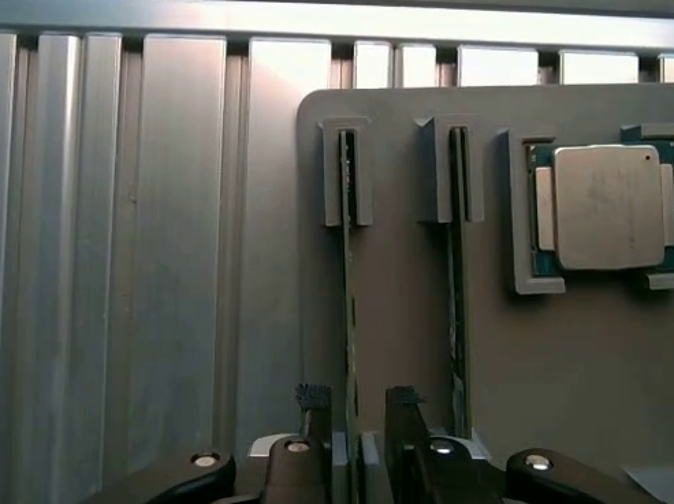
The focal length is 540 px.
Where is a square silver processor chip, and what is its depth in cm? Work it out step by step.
Pixel: (606, 186)
Endpoints: (609, 145), (609, 269)
Size in the image = 269 - 145 = 124 px
True size ~ 4.3 cm
Depth = focal length * true size / size in the image = 540 * 4.3 / 124 = 18.7 cm
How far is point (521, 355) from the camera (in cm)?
19.4
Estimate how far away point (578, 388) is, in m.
0.194
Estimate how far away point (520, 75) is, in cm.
20.6
